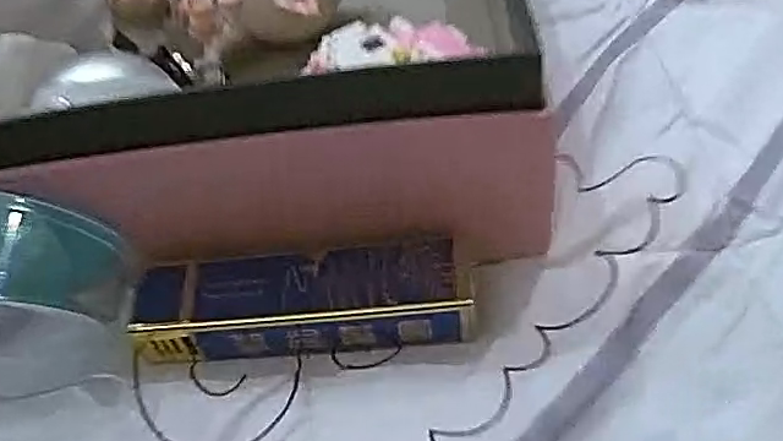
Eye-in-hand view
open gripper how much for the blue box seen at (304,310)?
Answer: Somewhere near 23 mm.
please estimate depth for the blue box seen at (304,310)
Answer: Somewhere near 165 mm.
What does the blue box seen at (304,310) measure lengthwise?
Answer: 76 mm, roughly.
